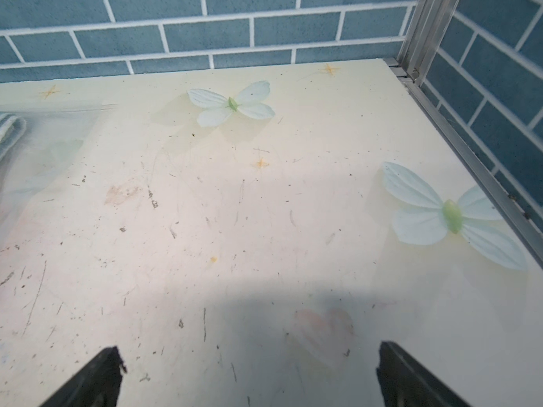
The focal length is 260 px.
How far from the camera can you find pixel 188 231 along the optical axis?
205 mm

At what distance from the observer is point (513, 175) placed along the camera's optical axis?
1.003 feet

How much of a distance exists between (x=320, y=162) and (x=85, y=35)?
36.6cm

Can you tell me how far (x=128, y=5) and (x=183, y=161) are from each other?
0.238 m

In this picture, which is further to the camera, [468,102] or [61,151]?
[468,102]

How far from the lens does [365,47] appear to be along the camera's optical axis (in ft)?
1.317

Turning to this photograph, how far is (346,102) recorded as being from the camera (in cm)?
32.4

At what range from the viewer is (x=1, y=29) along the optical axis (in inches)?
12.71

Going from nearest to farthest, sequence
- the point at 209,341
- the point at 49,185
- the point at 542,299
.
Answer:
the point at 209,341, the point at 542,299, the point at 49,185

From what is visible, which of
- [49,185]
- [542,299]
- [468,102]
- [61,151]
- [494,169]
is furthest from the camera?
[468,102]

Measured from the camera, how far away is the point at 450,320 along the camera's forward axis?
17.6 cm

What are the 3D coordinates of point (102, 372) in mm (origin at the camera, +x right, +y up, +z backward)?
(-54, -50, -77)

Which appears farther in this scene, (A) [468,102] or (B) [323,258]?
(A) [468,102]

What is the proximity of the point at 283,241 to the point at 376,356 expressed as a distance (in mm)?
87

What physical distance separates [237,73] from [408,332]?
1.095 ft

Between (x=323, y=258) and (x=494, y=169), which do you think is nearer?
(x=323, y=258)

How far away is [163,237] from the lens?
20.0cm

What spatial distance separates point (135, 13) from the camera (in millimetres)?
333

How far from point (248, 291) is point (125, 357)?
0.271 feet

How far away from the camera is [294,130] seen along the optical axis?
29.1 cm

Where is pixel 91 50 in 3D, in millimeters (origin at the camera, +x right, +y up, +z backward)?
(-262, 207, -356)

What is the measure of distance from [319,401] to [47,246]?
21.7 cm

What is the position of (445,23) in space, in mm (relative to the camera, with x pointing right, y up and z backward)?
(232, 227, -387)
